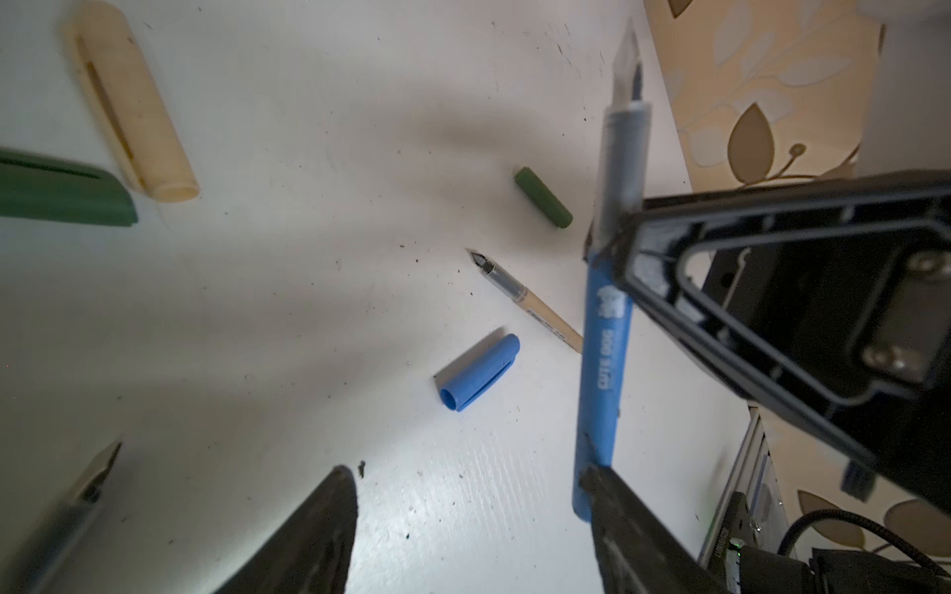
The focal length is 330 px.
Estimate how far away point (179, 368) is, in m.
0.108
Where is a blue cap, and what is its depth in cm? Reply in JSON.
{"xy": [478, 372], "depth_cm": 17.7}
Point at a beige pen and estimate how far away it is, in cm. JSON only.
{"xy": [535, 306], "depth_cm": 21.9}
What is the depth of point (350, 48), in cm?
17.1
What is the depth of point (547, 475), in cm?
21.0
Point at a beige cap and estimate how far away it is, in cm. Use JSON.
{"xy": [134, 103], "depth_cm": 10.6}
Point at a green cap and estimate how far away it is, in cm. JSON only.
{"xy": [544, 198], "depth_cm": 24.5}
